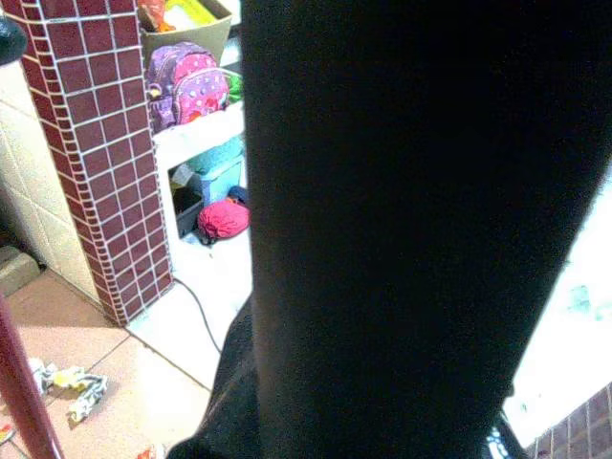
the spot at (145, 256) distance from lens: 34 inches
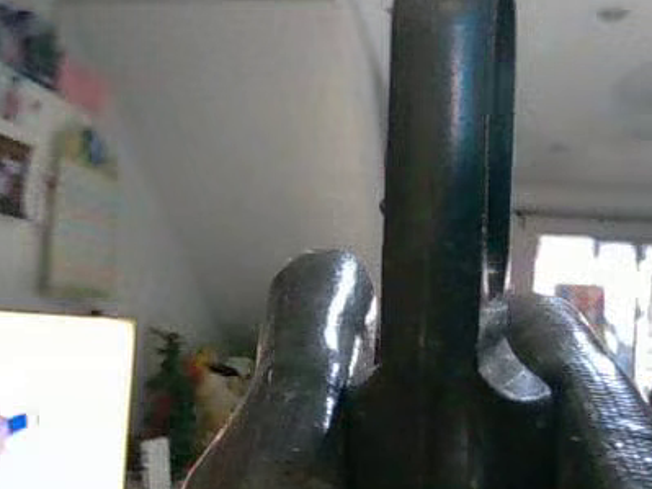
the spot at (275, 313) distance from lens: 4 inches
